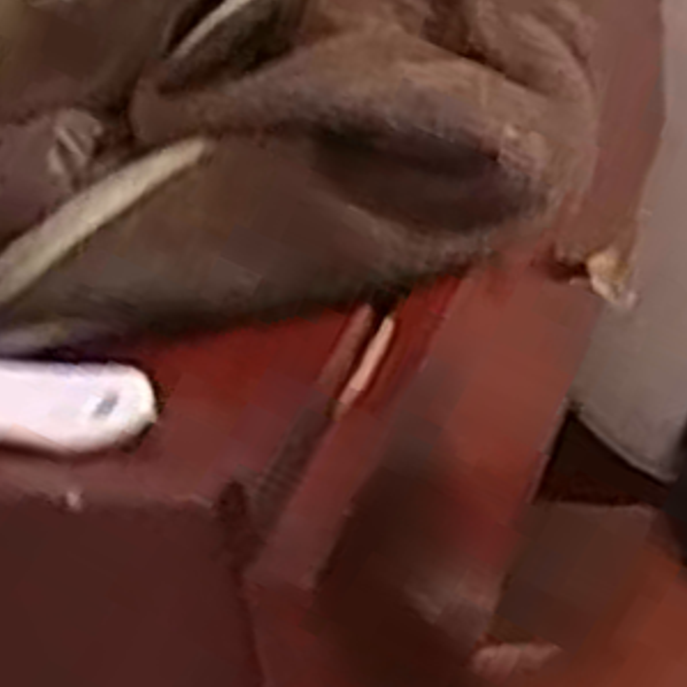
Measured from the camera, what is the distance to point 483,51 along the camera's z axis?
427 mm

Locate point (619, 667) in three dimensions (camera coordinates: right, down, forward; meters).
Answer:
(0.074, 0.087, 0.452)

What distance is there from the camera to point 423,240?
0.395 meters

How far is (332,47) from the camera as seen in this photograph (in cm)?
40.7

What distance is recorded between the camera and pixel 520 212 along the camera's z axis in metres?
0.400

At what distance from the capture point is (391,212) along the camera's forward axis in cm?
39.3

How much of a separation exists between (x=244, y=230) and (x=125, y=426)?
0.197 ft

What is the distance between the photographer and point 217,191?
39.0 cm

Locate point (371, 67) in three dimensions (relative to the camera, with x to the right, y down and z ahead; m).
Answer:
(0.007, -0.064, 0.402)

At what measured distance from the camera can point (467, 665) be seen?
451mm

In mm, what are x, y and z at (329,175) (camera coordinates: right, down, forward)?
(-3, -38, 390)

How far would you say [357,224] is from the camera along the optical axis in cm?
39.0

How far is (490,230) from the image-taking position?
40.0 centimetres

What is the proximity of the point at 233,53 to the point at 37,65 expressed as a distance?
48 mm

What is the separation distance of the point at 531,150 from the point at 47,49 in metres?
0.124

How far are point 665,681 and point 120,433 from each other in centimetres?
18.5
